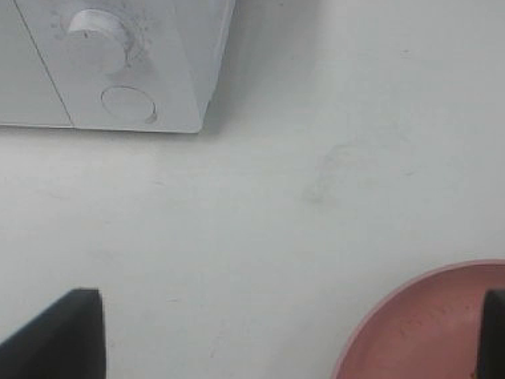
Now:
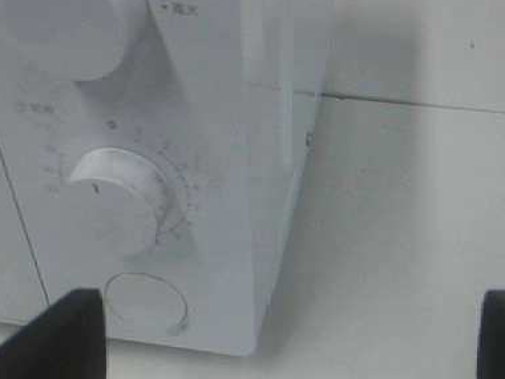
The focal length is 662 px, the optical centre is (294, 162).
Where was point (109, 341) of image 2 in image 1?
[110, 133]
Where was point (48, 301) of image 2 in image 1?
[67, 109]
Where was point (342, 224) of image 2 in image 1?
[263, 46]
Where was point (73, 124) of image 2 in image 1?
out of view
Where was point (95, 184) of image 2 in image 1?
[84, 32]
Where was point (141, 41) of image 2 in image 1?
out of view
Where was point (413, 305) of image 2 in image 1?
[309, 96]
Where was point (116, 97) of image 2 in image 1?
out of view
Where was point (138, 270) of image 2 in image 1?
[120, 84]
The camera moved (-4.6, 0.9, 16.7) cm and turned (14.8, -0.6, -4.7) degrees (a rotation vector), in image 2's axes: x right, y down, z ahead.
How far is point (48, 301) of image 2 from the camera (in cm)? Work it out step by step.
Same point in image 1: (67, 109)
Lens distortion: small
Without the rotation = (67, 109) rotated by (-14.8, 0.6, 4.7) degrees = (71, 263)
Parallax in y = 263 - 301 = -38 px
Pixels from centre = 263 - 162 = 101 px
Depth = (focal length · move down - pixels from centre · move ahead) / parallax = (662 · 0.9 - 101 · 16.7) / (-38) = (595.8 - 1686.7) / (-38) = -1090.9 / (-38) = 28.7 cm
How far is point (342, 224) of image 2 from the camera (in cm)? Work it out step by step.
Same point in image 1: (263, 46)
Lens distortion: small
Without the rotation = (263, 46) rotated by (-14.8, 0.6, 4.7) degrees = (273, 216)
Parallax in x = 273 - 342 = -69 px
Pixels from centre = 273 - 294 = -21 px
Depth = (focal length · move right - pixels from centre · move ahead) / parallax = (662 · (-4.6) - (-21) · 16.7) / (-69) = (-3045.2 - (-350.7)) / (-69) = -2694.5 / (-69) = 39.1 cm
